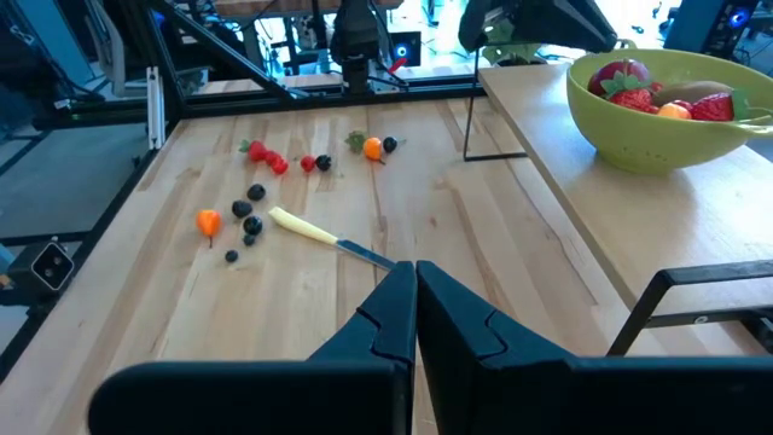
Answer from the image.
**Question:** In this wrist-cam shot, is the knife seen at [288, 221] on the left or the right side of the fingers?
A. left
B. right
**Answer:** A

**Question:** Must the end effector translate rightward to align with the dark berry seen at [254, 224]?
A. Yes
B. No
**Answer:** B

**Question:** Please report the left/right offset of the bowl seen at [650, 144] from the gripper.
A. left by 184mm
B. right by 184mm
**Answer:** B

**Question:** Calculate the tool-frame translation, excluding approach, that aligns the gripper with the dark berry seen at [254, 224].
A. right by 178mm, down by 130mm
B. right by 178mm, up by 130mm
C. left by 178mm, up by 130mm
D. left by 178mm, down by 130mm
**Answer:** D

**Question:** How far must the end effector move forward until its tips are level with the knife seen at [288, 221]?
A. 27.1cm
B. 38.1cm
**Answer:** B

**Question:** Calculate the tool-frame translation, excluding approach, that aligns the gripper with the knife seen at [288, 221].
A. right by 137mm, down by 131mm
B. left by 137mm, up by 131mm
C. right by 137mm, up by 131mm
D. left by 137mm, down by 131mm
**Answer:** D

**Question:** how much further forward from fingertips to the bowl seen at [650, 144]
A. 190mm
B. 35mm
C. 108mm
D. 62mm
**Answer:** A

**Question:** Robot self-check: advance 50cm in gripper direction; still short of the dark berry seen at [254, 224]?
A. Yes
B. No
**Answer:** B

